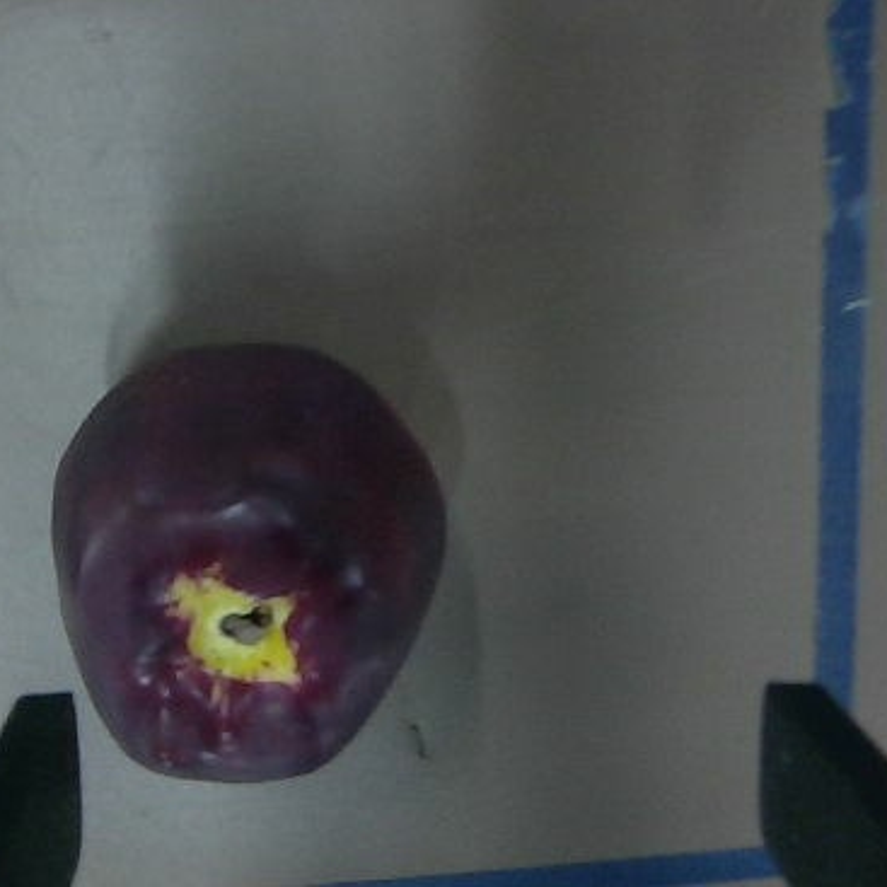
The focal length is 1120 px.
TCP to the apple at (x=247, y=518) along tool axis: 2.4 centimeters.
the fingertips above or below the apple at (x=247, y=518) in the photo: Below.
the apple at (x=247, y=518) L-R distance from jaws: 2.5 centimeters left.
